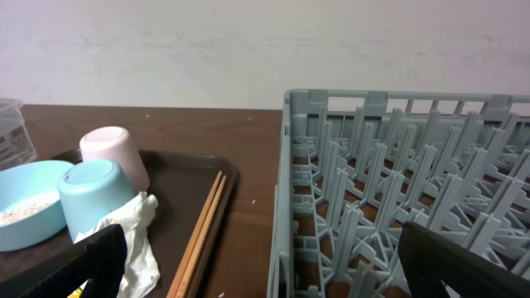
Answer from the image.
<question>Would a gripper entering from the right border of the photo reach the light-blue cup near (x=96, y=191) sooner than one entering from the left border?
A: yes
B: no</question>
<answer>B</answer>
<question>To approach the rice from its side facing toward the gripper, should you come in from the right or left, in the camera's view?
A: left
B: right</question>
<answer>B</answer>
